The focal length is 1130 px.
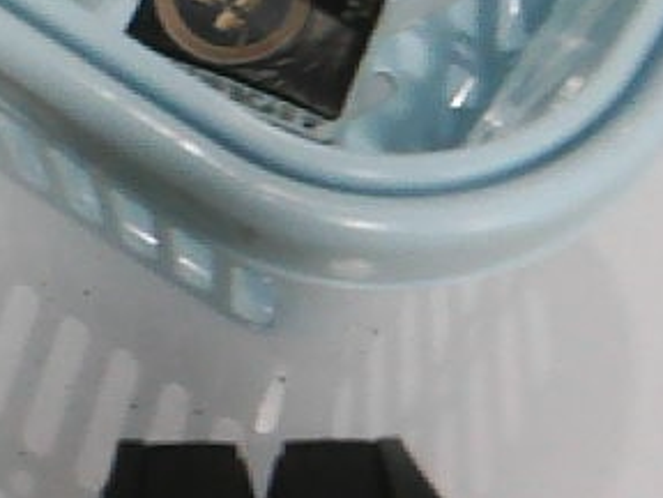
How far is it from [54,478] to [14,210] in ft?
0.286

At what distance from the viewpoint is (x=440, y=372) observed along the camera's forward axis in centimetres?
36.2

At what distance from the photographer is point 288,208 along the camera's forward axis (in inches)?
6.78

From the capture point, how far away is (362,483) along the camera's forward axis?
10.5 cm

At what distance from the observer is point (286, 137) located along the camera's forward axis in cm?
17.7

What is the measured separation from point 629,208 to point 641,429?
0.243 ft

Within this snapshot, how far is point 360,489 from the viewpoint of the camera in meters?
0.104

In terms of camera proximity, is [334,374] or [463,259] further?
[334,374]

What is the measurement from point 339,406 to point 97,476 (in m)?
0.077

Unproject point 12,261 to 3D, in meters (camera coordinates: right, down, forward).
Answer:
(-0.102, 0.004, 0.356)

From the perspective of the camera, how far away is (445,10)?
1.304ft

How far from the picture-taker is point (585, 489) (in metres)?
0.356

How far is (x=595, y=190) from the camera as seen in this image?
0.181 m

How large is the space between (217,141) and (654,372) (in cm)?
23.5

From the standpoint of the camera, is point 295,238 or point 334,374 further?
point 334,374

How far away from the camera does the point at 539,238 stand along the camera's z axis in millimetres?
184

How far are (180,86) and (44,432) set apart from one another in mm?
191

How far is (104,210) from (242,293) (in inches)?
1.93

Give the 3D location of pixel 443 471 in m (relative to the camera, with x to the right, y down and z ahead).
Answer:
(0.034, 0.068, 0.352)

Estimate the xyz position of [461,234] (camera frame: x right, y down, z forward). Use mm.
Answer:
(20, -2, 175)
